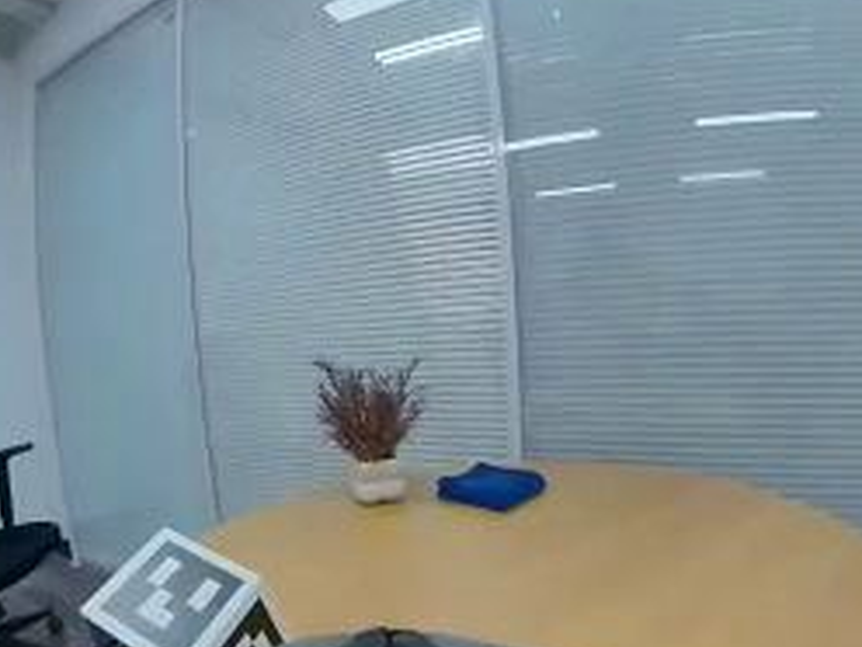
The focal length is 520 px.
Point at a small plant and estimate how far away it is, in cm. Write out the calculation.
Location: (370, 408)
Edge pixels: (370, 370), (370, 460)
Span in the image = 460 - 370 = 90 px
Real span ≈ 15.5 cm
Distance = focal length * real span / span in the image = 520 * 15.5 / 90 = 89.6 cm
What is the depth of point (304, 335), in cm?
148.4
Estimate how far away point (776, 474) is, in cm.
98.6
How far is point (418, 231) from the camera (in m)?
1.282
